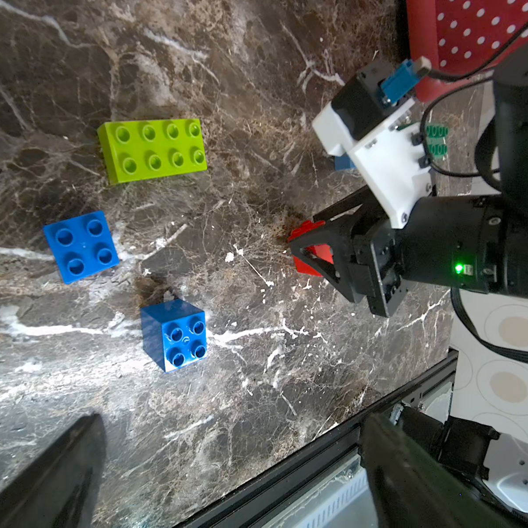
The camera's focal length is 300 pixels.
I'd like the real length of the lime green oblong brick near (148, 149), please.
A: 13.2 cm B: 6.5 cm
B: 6.5 cm
